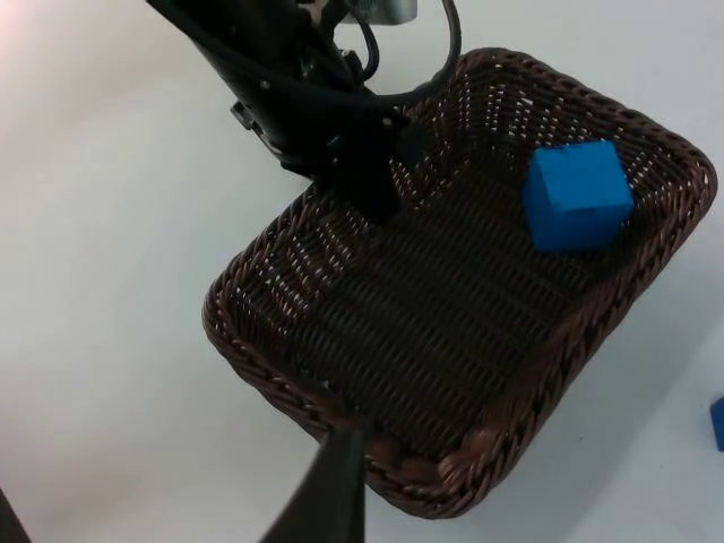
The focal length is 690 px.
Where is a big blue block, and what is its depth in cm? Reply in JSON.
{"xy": [577, 192], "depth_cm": 42.3}
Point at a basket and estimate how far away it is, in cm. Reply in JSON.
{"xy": [425, 330], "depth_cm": 44.3}
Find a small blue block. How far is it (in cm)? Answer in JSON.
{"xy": [717, 410], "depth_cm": 41.4}
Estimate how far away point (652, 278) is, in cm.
39.6
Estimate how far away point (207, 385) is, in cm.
44.1
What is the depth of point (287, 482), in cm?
40.9
